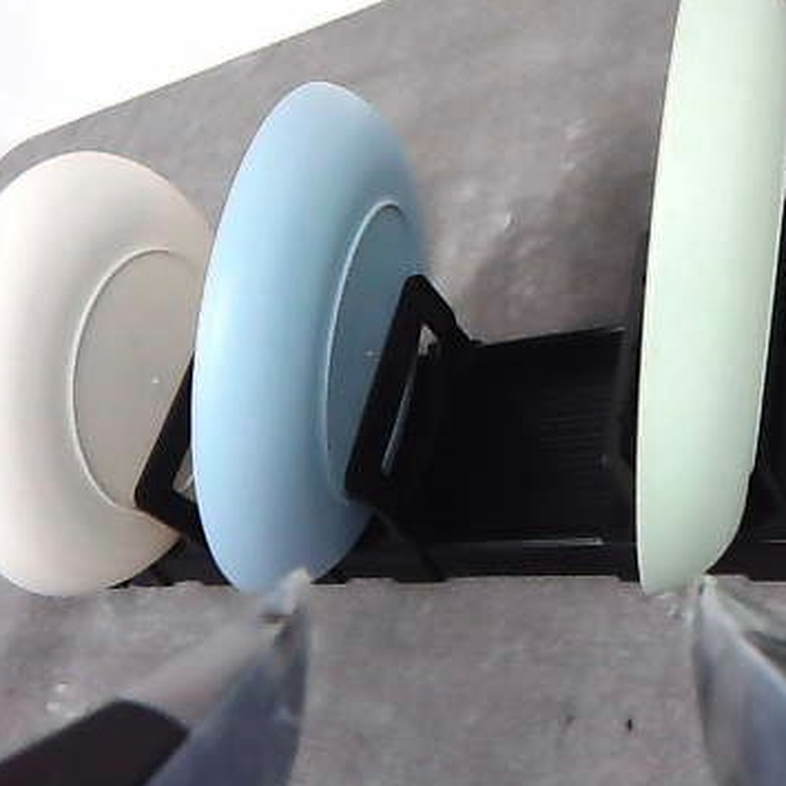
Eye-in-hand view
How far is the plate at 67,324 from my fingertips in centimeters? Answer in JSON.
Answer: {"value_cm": 33.3}
